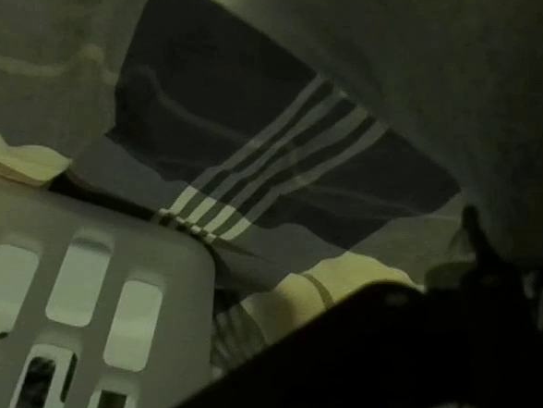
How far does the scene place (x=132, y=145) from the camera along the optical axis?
1.019 ft

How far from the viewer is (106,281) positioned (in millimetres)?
380

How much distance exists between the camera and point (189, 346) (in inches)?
15.30

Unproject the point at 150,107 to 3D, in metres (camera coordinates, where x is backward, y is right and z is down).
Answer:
(-0.270, -0.046, -0.037)

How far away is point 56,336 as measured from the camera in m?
0.36

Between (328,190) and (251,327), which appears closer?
(328,190)

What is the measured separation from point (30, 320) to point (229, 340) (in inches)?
7.78

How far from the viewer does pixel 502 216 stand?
135 mm

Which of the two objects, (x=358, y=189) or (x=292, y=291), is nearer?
(x=358, y=189)

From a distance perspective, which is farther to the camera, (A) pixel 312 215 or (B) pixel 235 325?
(B) pixel 235 325

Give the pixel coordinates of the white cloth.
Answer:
[471,12]

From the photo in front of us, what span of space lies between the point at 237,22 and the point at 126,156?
0.14 meters

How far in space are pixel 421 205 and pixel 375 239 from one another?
55mm

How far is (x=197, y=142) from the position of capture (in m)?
0.29

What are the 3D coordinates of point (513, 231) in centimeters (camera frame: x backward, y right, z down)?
(-13.6, 5.0, 0.6)

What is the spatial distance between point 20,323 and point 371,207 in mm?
177

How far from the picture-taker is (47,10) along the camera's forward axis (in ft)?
0.69

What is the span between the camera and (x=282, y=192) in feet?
1.02
